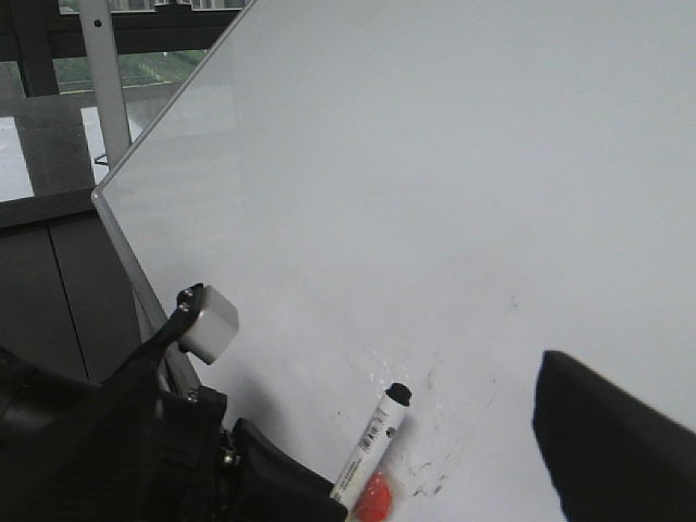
Question: What two moves in the plane normal to the approach direction would put the TCP in line with the white marker? I need it in m.
Answer: right by 0.02 m / down by 0.13 m

Question: Approach-axis distance from fingertips to the white marker, please. I need it in m.
Answer: 0.17 m

